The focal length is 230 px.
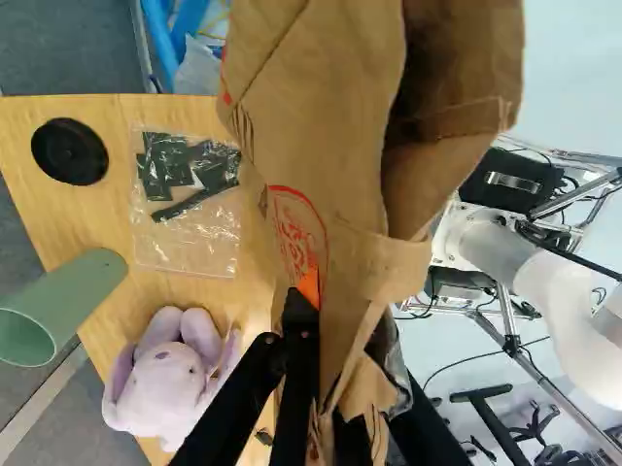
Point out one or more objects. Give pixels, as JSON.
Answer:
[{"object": "clear plastic bag", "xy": [186, 204]}]

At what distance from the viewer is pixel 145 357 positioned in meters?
0.34

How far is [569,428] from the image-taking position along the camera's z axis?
2.47 meters

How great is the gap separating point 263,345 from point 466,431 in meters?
3.06

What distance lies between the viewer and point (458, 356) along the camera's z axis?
174.4 centimetres

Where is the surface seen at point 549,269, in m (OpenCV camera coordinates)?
(0.427, 0.053, 0.423)

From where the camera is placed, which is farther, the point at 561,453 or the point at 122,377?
the point at 561,453

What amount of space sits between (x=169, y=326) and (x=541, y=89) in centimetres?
176.5

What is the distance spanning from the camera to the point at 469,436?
7.251ft

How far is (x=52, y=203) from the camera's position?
0.35 m

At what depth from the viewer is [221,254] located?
0.41 meters

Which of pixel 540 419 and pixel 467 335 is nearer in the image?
pixel 467 335

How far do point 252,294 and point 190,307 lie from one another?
12.0 centimetres

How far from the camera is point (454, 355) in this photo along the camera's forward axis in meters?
1.73

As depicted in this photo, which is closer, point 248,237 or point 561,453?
point 248,237

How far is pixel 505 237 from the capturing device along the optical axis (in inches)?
20.77

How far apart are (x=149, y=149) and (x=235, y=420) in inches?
14.94

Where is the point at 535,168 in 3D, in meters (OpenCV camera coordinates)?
(0.607, -0.205, 0.641)
